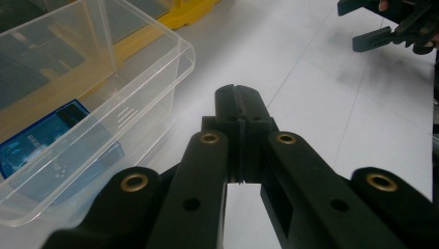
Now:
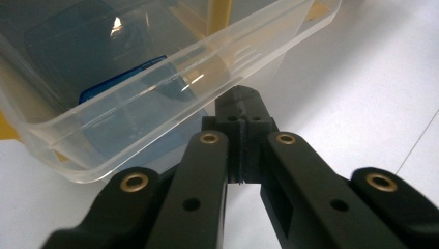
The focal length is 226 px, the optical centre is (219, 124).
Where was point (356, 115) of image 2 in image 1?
hidden
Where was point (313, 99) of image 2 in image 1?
[188, 89]
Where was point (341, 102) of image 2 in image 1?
[210, 89]
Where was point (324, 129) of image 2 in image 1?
[196, 111]
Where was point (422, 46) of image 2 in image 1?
[275, 39]
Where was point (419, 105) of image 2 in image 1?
[270, 83]
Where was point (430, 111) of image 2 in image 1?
[277, 87]
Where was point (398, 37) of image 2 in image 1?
[257, 34]
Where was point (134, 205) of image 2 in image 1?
on the gripper
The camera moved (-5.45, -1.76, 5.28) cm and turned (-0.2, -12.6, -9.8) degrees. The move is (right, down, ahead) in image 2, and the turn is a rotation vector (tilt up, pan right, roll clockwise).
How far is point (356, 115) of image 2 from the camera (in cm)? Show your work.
In image 1: hidden, so can't triangulate
Depth by eye ~ 19.2 cm
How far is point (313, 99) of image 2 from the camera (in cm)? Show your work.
In image 1: (188, 89)
Lens distortion: small
Corrected for the turn = (188, 89) rotated by (0.2, 12.6, 9.8) degrees = (244, 88)
Disparity in x = 244 - 313 = -69 px
Pixels from centre = 244 - 219 = 25 px
Depth = (focal length * move right - pixels from centre * move ahead) / disparity = (226 * (-5.45) - 25 * 5.28) / (-69) = (-1231.7 - 132) / (-69) = -1363.7 / (-69) = 19.8 cm
